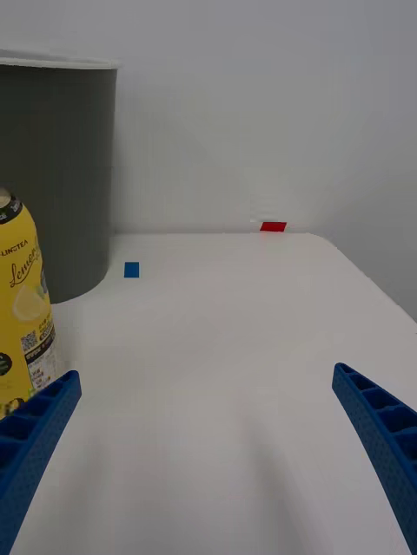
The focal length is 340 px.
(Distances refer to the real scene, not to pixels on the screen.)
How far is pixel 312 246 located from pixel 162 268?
0.257 m

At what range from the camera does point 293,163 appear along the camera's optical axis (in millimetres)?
520

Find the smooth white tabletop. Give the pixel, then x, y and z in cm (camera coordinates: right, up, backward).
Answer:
[234,347], at (2.8, -7.1, -34.9)

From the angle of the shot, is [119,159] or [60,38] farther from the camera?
[119,159]

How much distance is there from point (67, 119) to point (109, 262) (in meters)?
0.212

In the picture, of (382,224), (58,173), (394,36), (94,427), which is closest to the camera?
(94,427)

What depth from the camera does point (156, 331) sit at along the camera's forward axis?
35.5cm

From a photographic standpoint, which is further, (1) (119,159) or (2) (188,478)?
(1) (119,159)

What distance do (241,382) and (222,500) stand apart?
0.337 feet

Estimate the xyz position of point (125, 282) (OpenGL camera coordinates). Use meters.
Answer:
(-0.101, -0.005, -0.422)

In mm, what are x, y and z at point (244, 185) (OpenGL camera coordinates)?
(58, 144, -526)

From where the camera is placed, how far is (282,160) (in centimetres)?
51.4

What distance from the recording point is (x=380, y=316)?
0.419m

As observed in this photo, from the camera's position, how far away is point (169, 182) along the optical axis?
19.62 inches

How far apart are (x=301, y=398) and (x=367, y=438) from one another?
20.2cm

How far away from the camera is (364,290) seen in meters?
0.465

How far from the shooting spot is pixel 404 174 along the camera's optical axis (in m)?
0.559

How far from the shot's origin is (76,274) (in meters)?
0.371
